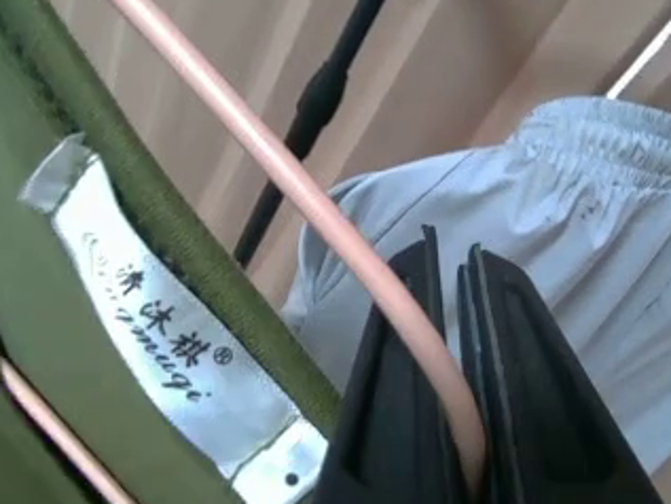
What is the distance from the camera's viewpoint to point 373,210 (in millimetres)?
390

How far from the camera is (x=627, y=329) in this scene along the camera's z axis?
1.534 ft

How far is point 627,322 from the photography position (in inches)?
18.15

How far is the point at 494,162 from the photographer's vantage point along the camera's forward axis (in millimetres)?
367

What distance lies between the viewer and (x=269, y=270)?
1.15 m

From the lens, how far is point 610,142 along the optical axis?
0.37 m

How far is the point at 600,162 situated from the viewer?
0.37 metres

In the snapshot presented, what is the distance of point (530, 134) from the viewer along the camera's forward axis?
15.20 inches

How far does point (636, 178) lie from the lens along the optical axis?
376mm
